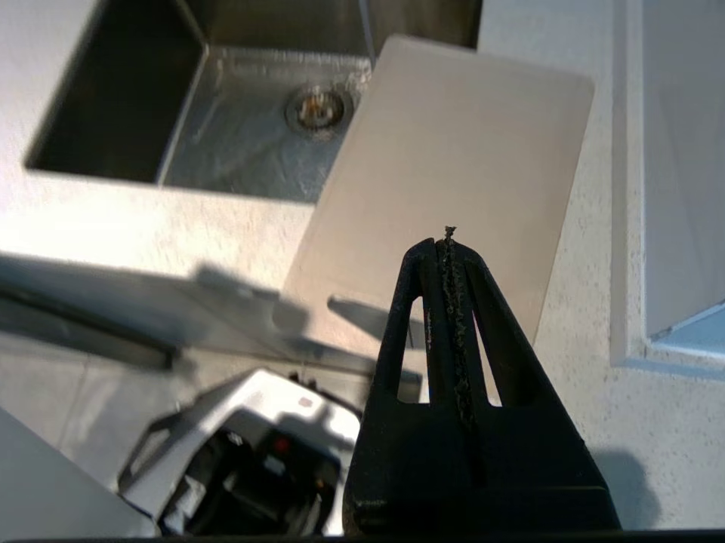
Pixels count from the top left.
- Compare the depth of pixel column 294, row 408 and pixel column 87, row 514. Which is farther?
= pixel column 294, row 408
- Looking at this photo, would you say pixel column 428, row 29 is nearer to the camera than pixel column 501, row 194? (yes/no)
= No
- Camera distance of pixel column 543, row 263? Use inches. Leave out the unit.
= 19.2
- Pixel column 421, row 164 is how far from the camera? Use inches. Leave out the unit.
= 21.4
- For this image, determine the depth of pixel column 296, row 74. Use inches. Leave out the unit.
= 34.6
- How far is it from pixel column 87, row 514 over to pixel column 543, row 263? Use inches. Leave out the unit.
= 17.6
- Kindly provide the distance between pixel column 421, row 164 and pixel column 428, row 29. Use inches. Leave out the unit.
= 12.9
